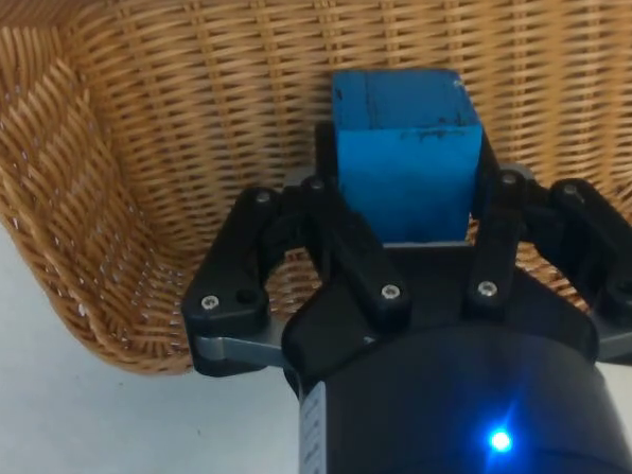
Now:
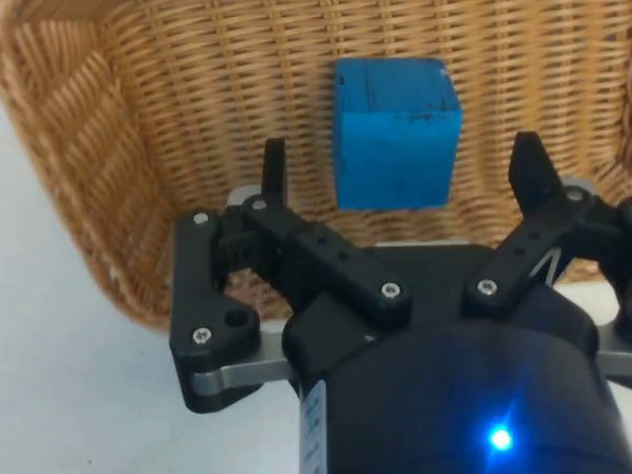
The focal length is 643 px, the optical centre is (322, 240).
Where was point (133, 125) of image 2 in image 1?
[104, 141]
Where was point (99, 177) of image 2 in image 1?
[64, 202]
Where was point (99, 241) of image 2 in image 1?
[64, 275]
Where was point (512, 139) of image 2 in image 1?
[528, 157]
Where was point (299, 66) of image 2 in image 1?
[291, 76]
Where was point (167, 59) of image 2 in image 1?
[141, 68]
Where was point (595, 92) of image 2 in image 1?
[621, 105]
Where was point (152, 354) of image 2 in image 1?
[132, 385]
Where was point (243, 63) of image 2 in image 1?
[228, 72]
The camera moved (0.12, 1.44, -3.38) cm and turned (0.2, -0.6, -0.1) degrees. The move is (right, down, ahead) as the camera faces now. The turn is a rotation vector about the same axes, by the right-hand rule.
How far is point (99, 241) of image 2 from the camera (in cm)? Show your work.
In image 1: (64, 275)
Lens distortion: small
Corrected for the turn = (64, 275) rotated by (-0.2, 0.6, 0.1) degrees = (72, 277)
Disparity in y = 277 − 241 = 36 px
Pixels from centre = 277 − 240 = 37 px
Depth = (focal length × move down − pixels from centre × move ahead) ÷ disparity = (643 × 1.44 − 37 × (-3.38)) ÷ 36 = (925.92 − (-125.06)) ÷ 36 = 1050.98 ÷ 36 = 29.2 cm
